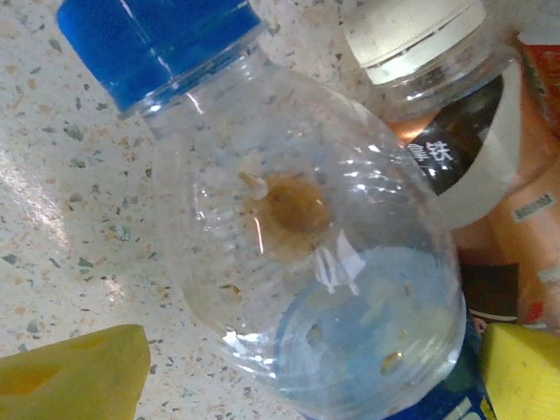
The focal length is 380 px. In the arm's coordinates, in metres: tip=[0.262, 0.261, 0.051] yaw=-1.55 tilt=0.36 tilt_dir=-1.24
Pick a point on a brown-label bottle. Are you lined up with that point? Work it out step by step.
Brown-label bottle: pixel (527, 218)
Going straight down, the gripper lands at: (312, 342)
Error right in the image ≈ 0.057 m
Error up in the image ≈ 0.028 m
Image right, in the arm's axes = (cos(yaw), sin(yaw)) = (cos(-1.55), sin(-1.55)) = (0.021, -1.000)
Image up, in the arm's axes = (-sin(yaw), cos(yaw)) = (1.000, 0.021)
Move = error right × image right + error up × image up = 0.057 × (0.021, -1.000) + 0.028 × (1.000, 0.021) = (0.029, -0.056) m
New position = tip + move = (0.262, 0.261) + (0.029, -0.056) = (0.291, 0.205) m
Length of the move = √(0.029² + (-0.056)²) = 0.063 m
Lined up (within 0.02 m)? 0.063 ≥ 0.02, so no
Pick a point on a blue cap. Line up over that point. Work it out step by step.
Blue cap: pixel (140, 27)
Going straight down, the gripper lands at: (312, 342)
Error right in the image ≈ -0.029 m
Error up in the image ≈ 0.071 m
Image right, in the arm's axes = (cos(yaw), sin(yaw)) = (cos(-1.55), sin(-1.55)) = (0.021, -1.000)
Image up, in the arm's axes = (-sin(yaw), cos(yaw)) = (1.000, 0.021)
Move = error right × image right + error up × image up = -0.029 × (0.021, -1.000) + 0.071 × (1.000, 0.021) = (0.070, 0.030) m
New position = tip + move = (0.262, 0.261) + (0.070, 0.030) = (0.332, 0.291) m
Length of the move = √(0.070² + 0.030²) = 0.076 m
Already lined up (within 0.02 m)? 0.076 ≥ 0.02, so no
